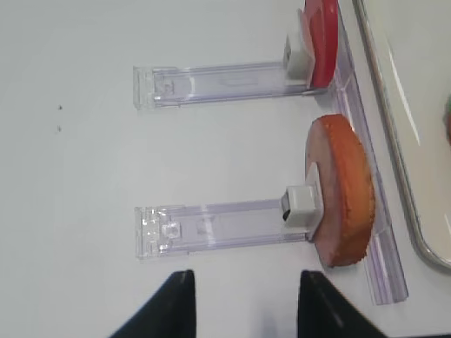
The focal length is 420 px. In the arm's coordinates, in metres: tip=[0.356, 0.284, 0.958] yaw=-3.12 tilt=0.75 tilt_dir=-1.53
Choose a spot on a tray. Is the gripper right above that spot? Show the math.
Tray: pixel (422, 43)
Where the gripper would land: (251, 329)
Offset right in the image ≈ 0.155 m
Offset up in the image ≈ 0.241 m
Image right, in the arm's axes = (cos(yaw), sin(yaw)) = (cos(-3.12), sin(-3.12)) = (-1.000, -0.022)
Image up, in the arm's axes = (-sin(yaw), cos(yaw)) = (0.022, -1.000)
Move = offset right · image right + offset up · image up = 0.155 · (-1.000, -0.022) + 0.241 · (0.022, -1.000) = (-0.150, -0.244) m
New position = tip + move = (0.356, 0.284) + (-0.150, -0.244) = (0.206, 0.040) m
Distance to move = √((-0.150)² + (-0.244)²) = 0.286 m
Lined up (within 0.02 m)? 0.286 ≥ 0.02, so no
